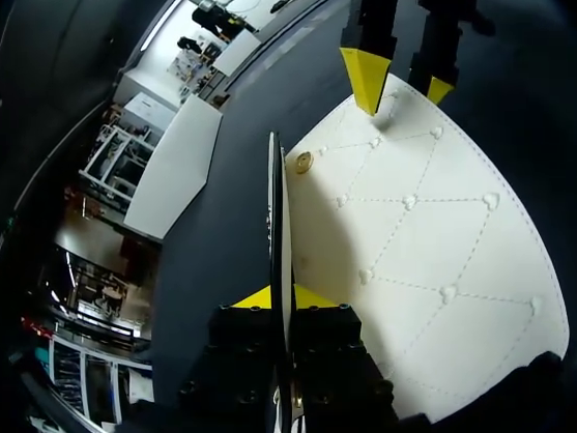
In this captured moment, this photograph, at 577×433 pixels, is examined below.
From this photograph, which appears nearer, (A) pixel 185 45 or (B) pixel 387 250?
(B) pixel 387 250

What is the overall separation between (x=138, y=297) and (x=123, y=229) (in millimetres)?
1693

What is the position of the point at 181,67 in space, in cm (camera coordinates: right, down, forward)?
(-261.0, -363.8, 399.9)

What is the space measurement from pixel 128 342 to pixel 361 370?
2732mm

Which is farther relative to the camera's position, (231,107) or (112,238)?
(112,238)

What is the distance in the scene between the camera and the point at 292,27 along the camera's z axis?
31.68 inches

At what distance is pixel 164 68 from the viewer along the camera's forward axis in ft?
12.849

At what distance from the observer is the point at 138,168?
3003 mm

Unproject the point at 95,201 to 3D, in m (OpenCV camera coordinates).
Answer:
(-2.597, -0.177, 2.103)

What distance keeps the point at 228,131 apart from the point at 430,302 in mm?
603

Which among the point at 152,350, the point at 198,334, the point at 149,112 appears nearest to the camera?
the point at 198,334

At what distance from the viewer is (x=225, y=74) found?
1.185 metres

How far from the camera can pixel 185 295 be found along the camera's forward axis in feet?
1.159

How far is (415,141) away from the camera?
0.361ft

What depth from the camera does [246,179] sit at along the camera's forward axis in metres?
0.349

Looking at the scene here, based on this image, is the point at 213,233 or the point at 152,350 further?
the point at 152,350

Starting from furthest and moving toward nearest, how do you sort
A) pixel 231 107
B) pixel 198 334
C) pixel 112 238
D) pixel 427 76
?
pixel 112 238 > pixel 231 107 > pixel 198 334 > pixel 427 76

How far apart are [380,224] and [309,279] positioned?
53 mm

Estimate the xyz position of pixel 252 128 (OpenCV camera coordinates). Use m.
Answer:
(-0.076, -0.184, 0.431)

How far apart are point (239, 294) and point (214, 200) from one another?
22.5 cm

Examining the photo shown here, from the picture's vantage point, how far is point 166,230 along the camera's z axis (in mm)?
599

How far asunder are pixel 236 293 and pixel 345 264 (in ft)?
0.591

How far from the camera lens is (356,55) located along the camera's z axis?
0.090 metres
